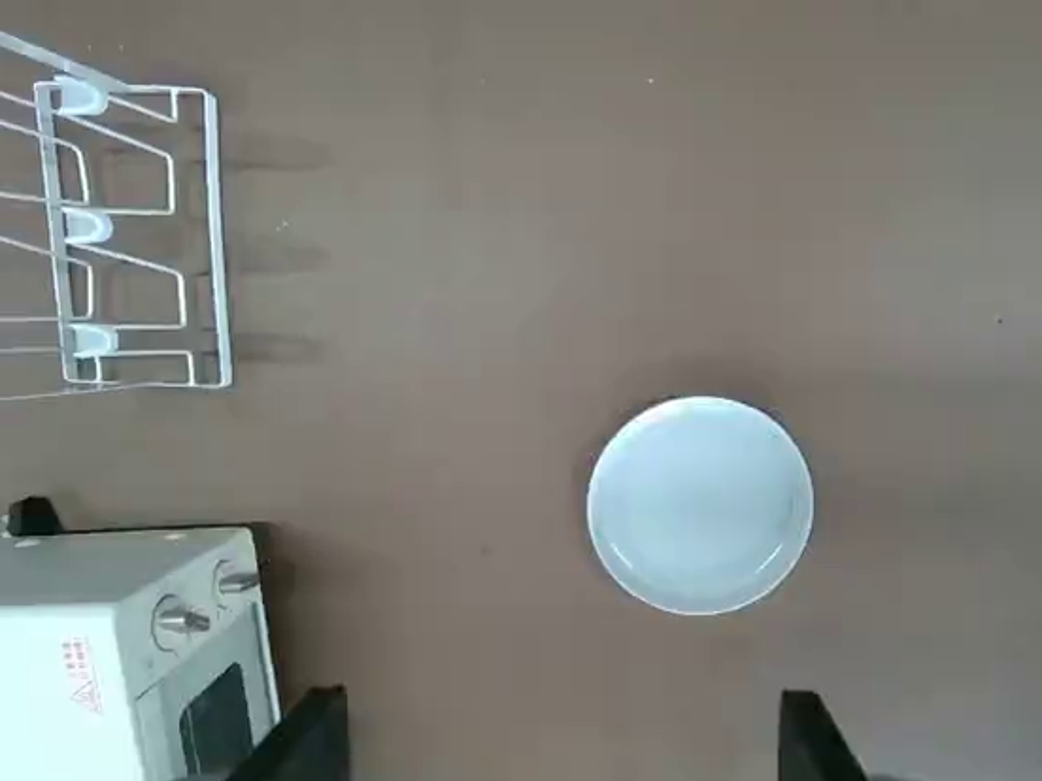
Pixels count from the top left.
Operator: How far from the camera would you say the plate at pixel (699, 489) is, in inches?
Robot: The plate at pixel (699, 489) sits about 24.1 in away.
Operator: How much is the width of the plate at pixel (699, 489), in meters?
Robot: roughly 0.186 m
